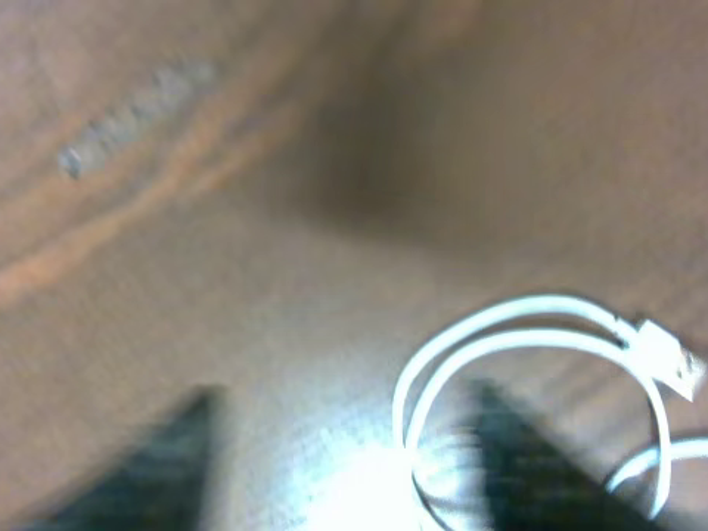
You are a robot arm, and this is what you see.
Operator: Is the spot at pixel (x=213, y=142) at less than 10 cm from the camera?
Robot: no
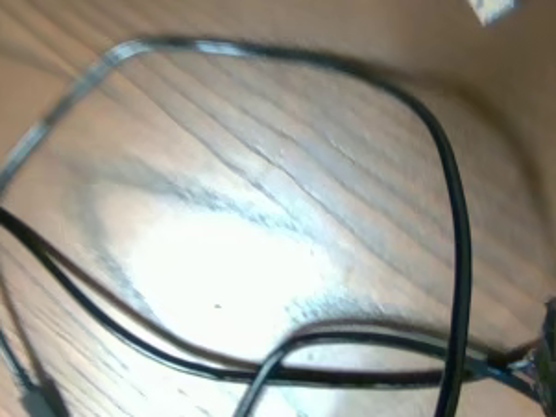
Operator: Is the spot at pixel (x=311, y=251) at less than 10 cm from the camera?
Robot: no
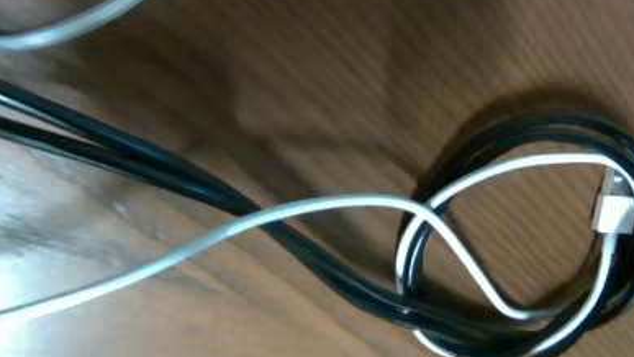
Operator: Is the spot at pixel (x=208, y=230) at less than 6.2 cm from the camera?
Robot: no
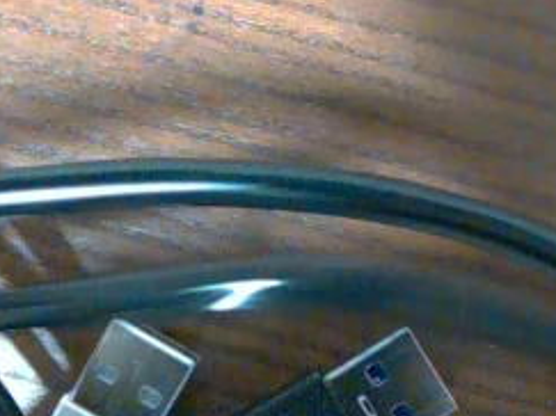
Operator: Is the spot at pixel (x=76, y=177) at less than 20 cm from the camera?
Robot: yes
